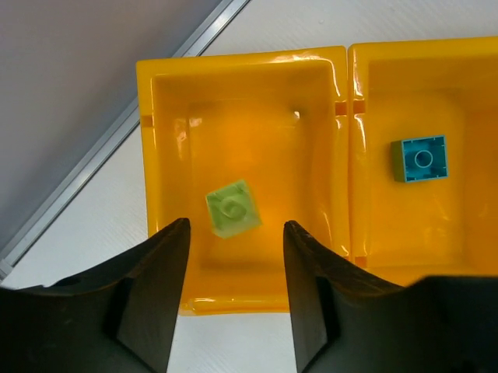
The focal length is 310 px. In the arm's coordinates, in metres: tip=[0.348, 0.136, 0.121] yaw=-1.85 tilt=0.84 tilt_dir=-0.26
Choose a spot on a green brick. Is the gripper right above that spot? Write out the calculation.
Green brick: pixel (234, 214)
Where the gripper would land: (240, 209)
Offset right in the picture ≈ -0.005 m
Offset up in the picture ≈ -0.004 m
Picture right, in the arm's axes = (cos(yaw), sin(yaw)) = (cos(-1.85), sin(-1.85)) = (-0.276, -0.961)
Picture up, in the arm's axes = (-sin(yaw), cos(yaw)) = (0.961, -0.276)
Move = offset right · picture right + offset up · picture up = -0.005 · (-0.276, -0.961) + (-0.004) · (0.961, -0.276) = (-0.002, 0.006) m
New position = tip + move = (0.348, 0.136) + (-0.002, 0.006) = (0.346, 0.142) m
Length of the move = √((-0.002)² + 0.006²) = 0.006 m
Lined up (within 0.02 m)? 0.006 < 0.02, so yes
